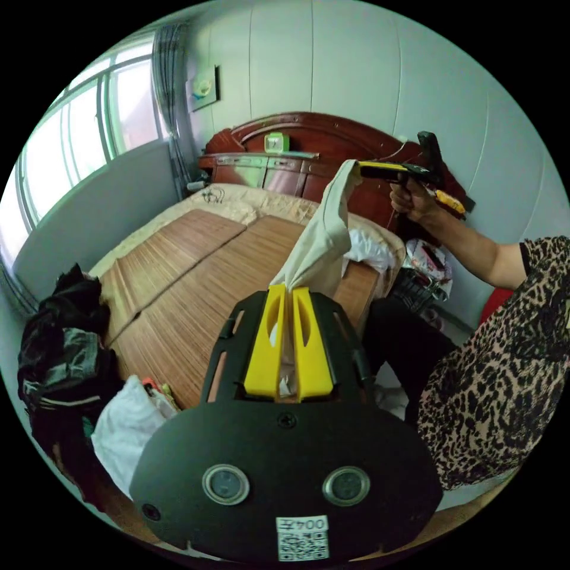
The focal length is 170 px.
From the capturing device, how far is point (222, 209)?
42.91 inches

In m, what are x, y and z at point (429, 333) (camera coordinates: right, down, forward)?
(0.472, 0.145, 0.420)

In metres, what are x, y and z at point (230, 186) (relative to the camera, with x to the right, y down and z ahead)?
(-0.494, -0.899, 1.244)

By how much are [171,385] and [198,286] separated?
1.324ft

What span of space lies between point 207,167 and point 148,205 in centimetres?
87.0

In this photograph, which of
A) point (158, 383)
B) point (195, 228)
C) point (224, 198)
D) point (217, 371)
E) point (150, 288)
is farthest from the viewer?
point (224, 198)

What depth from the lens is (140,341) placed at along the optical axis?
0.482 metres

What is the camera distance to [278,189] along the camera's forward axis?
3.513 ft

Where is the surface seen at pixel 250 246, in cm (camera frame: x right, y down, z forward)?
(-18.6, -22.3, 81.9)

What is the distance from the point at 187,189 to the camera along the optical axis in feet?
5.419

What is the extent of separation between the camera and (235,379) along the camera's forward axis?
0.063 m

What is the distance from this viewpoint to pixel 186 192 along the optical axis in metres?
1.669

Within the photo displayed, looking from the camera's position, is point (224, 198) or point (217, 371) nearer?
point (217, 371)

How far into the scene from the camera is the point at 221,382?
6.2 cm

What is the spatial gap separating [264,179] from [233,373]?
1355mm

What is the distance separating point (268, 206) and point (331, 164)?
0.493m

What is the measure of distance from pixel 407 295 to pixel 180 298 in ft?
3.681

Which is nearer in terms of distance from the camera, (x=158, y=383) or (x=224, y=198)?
(x=158, y=383)

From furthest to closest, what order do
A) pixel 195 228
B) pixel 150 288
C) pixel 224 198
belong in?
pixel 224 198
pixel 195 228
pixel 150 288

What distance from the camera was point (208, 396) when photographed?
2.21 inches

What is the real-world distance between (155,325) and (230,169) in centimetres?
139.9

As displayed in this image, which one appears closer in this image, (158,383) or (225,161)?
(158,383)

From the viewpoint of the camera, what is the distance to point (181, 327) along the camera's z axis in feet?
1.756
